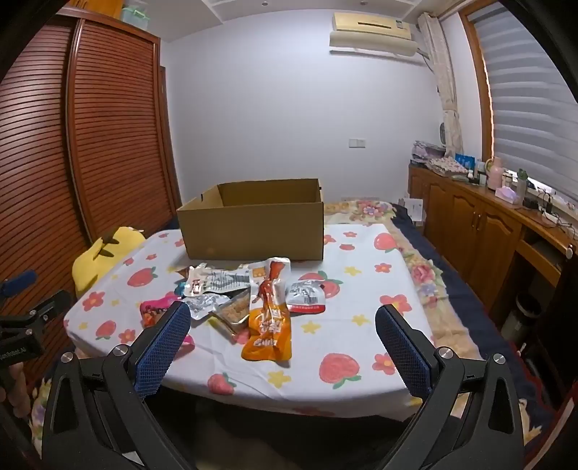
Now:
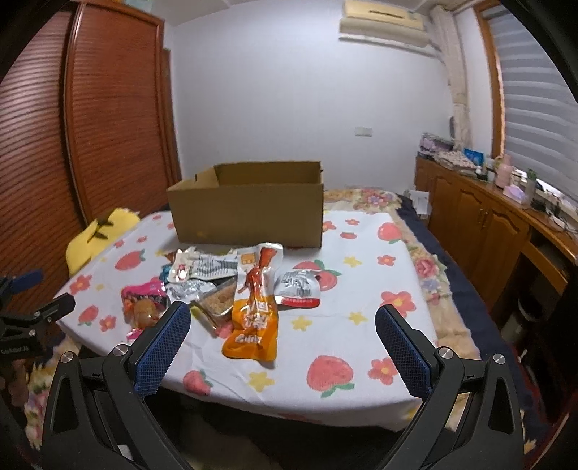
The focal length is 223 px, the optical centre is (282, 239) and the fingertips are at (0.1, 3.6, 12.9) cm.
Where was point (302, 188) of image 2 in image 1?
[304, 206]
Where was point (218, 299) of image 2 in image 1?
[234, 309]
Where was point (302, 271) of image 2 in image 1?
[307, 281]
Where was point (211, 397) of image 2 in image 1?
[234, 396]
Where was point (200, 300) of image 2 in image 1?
[217, 311]
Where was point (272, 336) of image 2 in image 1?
[287, 339]
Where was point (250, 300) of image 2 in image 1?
[264, 309]
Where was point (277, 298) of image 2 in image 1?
[288, 306]
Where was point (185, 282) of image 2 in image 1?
[200, 295]
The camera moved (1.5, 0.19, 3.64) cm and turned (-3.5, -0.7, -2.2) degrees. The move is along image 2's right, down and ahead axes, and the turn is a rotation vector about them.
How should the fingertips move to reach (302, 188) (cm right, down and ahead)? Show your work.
In image 1: (304, 206)
Lens distortion: small
Corrected for the turn = (304, 206) rotated by (3.5, 0.7, 2.2) degrees = (309, 193)
Shift in x = 309 - 302 = 7 px, too small to triangulate
Depth by eye ~ 35.4 cm
Right of the camera ~ 3.2 cm
Down from the camera ~ -8.3 cm
Offset = (right, down, depth) - fingertips = (3.2, -8.3, 35.4) - (0.1, 3.6, 12.9) = (3.1, -11.9, 22.5) cm
Would closing now pinch that exact spot? no
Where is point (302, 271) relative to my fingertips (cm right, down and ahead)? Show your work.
In image 1: (307, 281)
Lens distortion: small
Corrected for the turn = (307, 281) rotated by (3.5, 0.7, 2.2) degrees = (308, 268)
Shift in x = 308 - 302 = 6 px, too small to triangulate
Depth by eye ~ 32.1 cm
Right of the camera = (x - centre x) * depth / focal length = (302 - 282) * 32.1 / 223 = 2.9 cm
Down from the camera = (y - centre y) * depth / focal length = (271 - 239) * 32.1 / 223 = 4.6 cm
Offset = (right, down, depth) - fingertips = (2.9, 4.6, 32.1) - (0.1, 3.6, 12.9) = (2.8, 1.0, 19.2) cm
Would closing now pinch that exact spot? no
